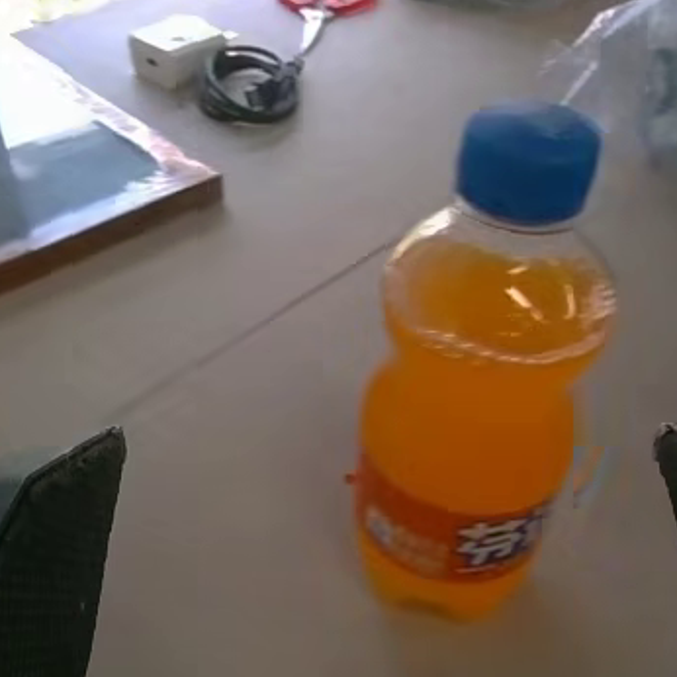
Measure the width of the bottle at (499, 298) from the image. 0.045 meters
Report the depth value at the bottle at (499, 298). 0.169 meters
